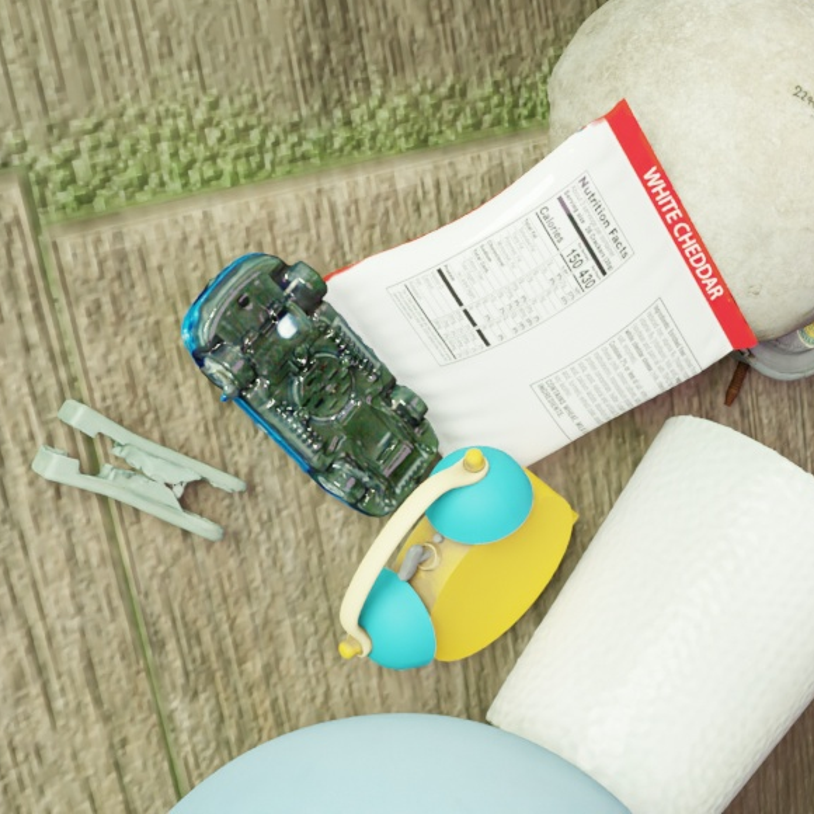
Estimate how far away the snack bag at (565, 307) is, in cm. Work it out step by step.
Endpoints: (400, 384), (688, 214)
Actual size ≈ 13.9 cm
Apparent size = √((688 − 400)² + (384 − 214)²) = 334 px
Focal length ≈ 1290 px
Distance from the camera = focal length × actual size ÷ apparent size = 1290 × 13.9 ÷ 334 = 53.7 cm
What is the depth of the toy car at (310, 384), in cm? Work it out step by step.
Endpoints: (219, 274), (404, 499)
Actual size ≈ 11.1 cm
Apparent size = √((404 − 219)² + (499 − 274)²) = 291 px
Distance from the camera = focal length × actual size ÷ apparent size = 1290 × 11.1 ÷ 291 = 49.2 cm
